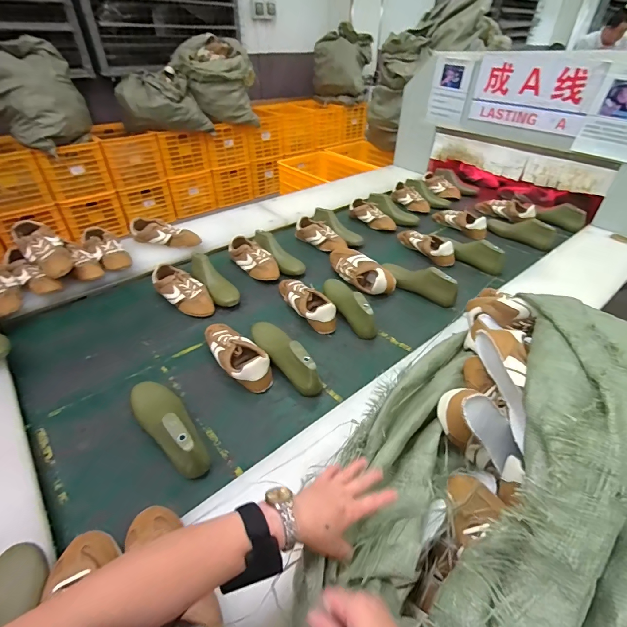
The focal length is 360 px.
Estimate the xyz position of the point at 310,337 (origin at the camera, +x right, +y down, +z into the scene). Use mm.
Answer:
(-6, 70, 1009)

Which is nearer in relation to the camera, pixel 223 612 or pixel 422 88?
pixel 223 612

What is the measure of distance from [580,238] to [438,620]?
148.3cm

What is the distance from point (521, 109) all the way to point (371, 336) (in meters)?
1.322

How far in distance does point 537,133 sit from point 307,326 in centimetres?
137.7

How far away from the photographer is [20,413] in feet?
2.572

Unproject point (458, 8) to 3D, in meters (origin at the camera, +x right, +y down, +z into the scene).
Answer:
(0.869, -1.822, 2.127)

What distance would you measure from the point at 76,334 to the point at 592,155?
6.391ft

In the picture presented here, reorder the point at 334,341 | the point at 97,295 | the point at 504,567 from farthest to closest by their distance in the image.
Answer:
1. the point at 97,295
2. the point at 334,341
3. the point at 504,567

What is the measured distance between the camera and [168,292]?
110.5 cm

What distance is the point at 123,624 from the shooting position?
282 millimetres

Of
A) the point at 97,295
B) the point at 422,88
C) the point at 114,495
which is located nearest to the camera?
the point at 114,495

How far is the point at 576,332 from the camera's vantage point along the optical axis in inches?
24.30

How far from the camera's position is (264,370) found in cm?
85.3

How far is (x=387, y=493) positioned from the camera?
0.467 m

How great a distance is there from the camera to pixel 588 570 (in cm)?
38.8

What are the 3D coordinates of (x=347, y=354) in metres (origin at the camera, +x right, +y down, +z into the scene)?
(0.094, 0.113, 0.969)

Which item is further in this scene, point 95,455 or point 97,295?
point 97,295

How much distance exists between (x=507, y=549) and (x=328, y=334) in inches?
25.74

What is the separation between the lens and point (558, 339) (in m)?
0.616

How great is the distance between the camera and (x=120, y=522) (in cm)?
61.8

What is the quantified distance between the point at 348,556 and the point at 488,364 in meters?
0.436
